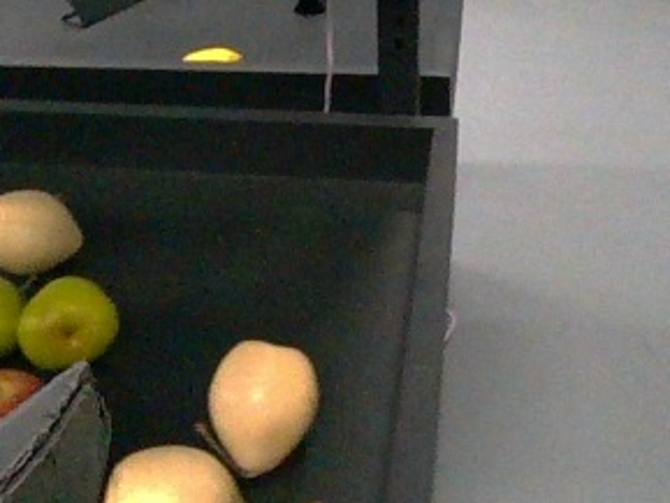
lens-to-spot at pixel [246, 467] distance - 25.1 inches
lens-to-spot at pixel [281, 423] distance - 25.1 inches
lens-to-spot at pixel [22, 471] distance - 3.3 inches
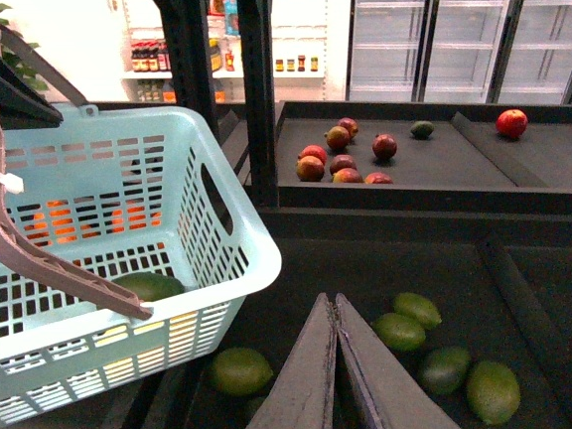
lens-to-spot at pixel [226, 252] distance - 16.9 inches
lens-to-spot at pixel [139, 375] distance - 16.8 inches
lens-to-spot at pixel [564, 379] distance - 22.2 inches
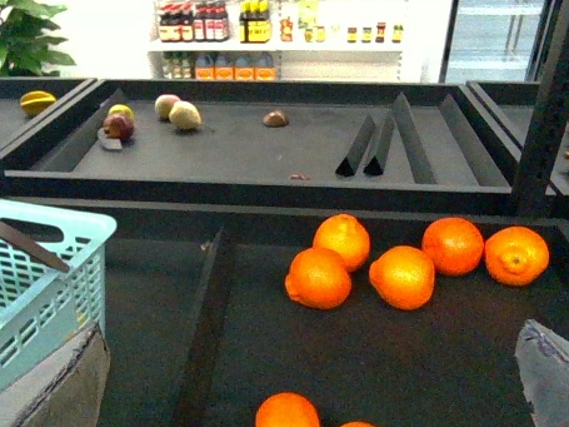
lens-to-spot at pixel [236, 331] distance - 28.1 inches
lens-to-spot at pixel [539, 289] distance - 31.4 inches
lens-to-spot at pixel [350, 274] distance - 32.3 inches
